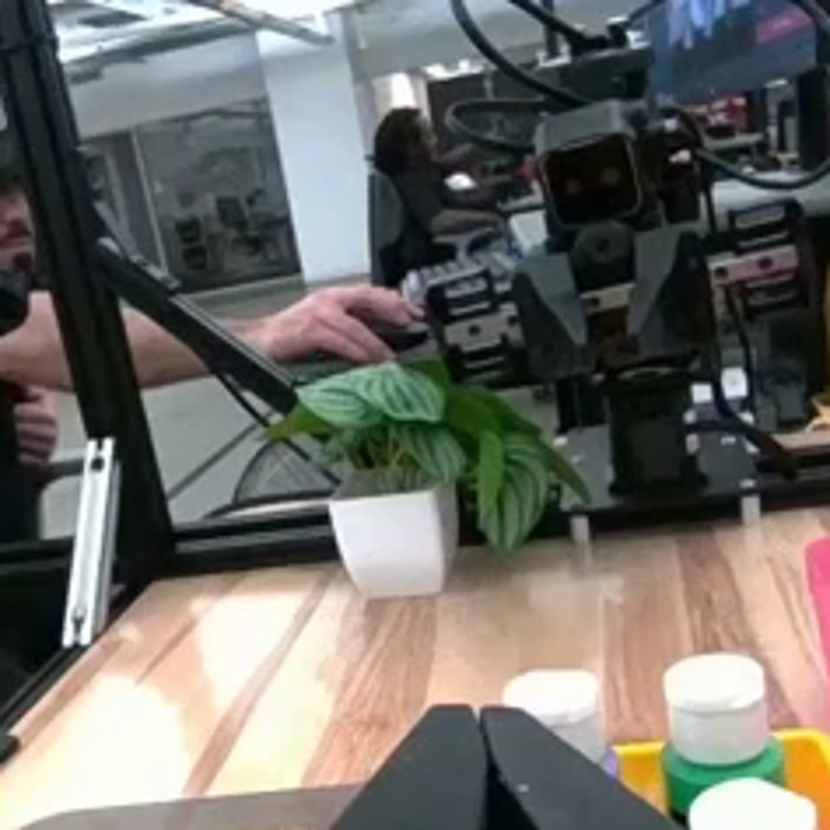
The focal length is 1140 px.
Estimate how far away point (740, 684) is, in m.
0.31
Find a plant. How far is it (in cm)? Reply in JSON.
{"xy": [422, 432], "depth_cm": 65.0}
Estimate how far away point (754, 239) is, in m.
0.54
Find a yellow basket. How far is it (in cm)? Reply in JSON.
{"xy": [810, 765], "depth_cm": 35.6}
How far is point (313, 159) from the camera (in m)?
4.68
